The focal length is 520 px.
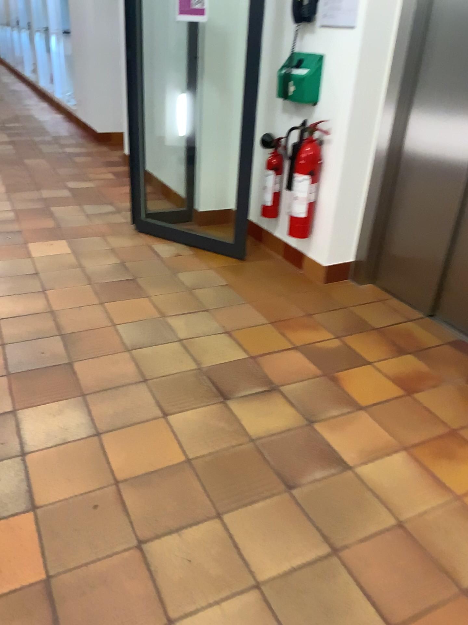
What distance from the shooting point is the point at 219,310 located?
2771 mm

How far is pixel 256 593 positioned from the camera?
1.37 meters

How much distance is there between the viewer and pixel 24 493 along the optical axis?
5.33 ft

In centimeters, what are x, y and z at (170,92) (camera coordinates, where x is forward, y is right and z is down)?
(424, -51, -174)

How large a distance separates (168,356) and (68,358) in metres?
0.44

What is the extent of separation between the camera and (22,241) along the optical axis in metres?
3.46

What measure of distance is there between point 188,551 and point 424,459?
909 millimetres

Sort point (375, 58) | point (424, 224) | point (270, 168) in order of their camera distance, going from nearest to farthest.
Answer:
point (375, 58) → point (424, 224) → point (270, 168)

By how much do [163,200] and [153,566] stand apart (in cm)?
323

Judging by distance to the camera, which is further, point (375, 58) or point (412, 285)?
point (412, 285)

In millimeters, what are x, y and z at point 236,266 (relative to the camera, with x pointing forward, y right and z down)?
(3289, 22, -251)

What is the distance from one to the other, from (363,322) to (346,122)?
1076mm

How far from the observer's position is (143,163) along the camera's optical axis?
474cm

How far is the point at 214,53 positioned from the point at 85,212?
152 cm

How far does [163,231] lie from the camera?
3709 millimetres

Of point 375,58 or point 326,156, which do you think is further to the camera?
point 326,156

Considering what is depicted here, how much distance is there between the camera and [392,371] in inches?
92.4

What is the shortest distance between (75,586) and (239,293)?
1850 millimetres

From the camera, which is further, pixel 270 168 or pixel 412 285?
pixel 270 168

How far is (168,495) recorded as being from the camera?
164cm

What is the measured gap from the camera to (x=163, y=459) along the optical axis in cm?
178

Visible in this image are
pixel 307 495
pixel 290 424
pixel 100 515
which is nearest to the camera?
pixel 100 515

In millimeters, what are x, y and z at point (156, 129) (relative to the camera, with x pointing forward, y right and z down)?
(4582, -681, -1556)
